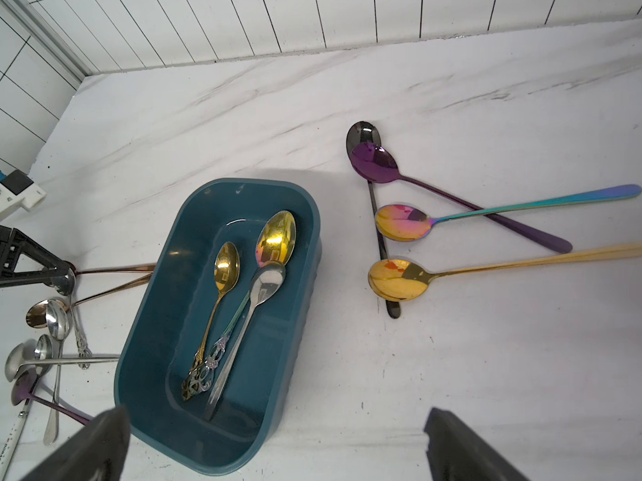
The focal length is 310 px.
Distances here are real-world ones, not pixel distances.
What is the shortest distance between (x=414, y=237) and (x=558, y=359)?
0.137 m

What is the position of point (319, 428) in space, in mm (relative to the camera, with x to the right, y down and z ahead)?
(-3, 157, 275)

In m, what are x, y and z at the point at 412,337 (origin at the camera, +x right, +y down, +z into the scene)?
(0.079, 0.081, 0.290)

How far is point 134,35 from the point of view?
551 mm

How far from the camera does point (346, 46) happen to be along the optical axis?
1.583ft

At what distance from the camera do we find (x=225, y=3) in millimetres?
465

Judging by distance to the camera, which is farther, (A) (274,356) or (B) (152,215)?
(B) (152,215)

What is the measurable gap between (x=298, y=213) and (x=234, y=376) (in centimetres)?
17.3

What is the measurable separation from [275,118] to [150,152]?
0.223m

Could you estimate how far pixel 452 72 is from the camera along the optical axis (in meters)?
0.397

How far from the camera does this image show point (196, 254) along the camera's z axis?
348mm

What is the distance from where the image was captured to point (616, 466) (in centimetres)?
23.4

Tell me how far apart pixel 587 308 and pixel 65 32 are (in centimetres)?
90.9

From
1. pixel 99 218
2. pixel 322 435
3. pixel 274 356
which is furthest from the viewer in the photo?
pixel 99 218

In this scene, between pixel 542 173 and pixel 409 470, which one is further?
pixel 542 173

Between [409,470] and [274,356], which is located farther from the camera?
[274,356]

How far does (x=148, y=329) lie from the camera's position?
294mm

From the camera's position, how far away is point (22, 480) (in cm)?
5.5

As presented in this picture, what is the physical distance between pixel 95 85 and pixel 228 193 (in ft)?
1.777

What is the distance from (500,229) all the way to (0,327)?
0.681m

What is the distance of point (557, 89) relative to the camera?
35.8cm

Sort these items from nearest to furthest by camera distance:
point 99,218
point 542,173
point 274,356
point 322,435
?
point 322,435
point 274,356
point 542,173
point 99,218

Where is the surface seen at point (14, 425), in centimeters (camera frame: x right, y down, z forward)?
(-38.6, 21.8, 32.9)
